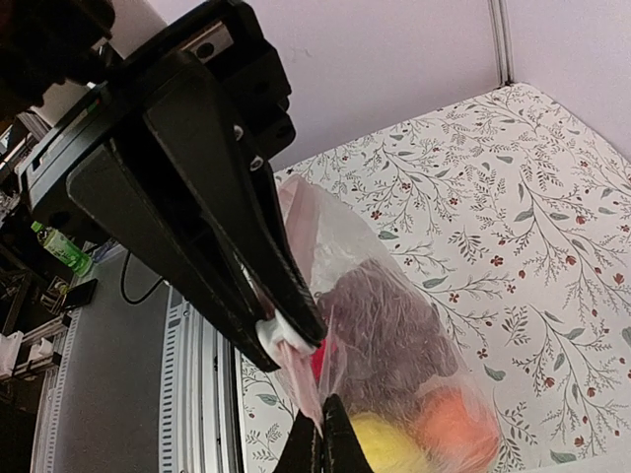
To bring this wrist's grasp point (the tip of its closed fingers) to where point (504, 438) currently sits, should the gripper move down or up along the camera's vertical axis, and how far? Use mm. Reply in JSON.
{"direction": "down", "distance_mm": 158}

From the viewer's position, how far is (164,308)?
22.89 inches

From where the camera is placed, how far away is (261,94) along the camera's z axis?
119 mm

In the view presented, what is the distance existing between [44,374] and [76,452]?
29.7 centimetres

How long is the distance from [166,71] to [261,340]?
0.258 ft

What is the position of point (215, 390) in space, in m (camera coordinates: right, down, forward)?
(-0.146, 0.224, 0.433)

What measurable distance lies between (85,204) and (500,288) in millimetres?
425

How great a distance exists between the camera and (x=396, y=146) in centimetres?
62.8

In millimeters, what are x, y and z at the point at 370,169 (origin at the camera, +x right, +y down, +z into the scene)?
(99, -120, 613)

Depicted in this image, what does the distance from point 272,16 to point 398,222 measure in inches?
17.42

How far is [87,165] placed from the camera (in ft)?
0.248

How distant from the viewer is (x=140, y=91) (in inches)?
3.19

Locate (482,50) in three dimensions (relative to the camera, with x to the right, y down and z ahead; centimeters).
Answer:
(37.8, -42.0, 62.4)

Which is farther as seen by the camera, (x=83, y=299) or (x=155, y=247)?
(x=83, y=299)

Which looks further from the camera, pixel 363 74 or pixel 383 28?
pixel 363 74

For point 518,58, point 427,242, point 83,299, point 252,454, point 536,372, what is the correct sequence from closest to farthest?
point 536,372 < point 252,454 < point 427,242 < point 518,58 < point 83,299

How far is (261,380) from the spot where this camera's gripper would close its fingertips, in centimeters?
36.4

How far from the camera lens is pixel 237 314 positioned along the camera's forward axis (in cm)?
8.3

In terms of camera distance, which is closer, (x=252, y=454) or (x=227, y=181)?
(x=227, y=181)

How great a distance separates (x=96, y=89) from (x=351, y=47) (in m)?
0.625

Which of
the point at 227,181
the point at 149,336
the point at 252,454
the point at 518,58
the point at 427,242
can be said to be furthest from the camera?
the point at 518,58

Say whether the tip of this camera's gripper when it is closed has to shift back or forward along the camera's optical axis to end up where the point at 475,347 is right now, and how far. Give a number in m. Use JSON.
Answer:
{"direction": "forward", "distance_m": 0.250}

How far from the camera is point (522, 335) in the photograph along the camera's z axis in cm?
32.7

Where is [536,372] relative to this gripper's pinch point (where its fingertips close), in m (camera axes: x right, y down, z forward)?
(0.240, 0.100, 0.200)

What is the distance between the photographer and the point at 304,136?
722 mm

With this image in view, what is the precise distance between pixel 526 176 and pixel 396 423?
0.447 meters

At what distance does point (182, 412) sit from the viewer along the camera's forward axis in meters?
0.424
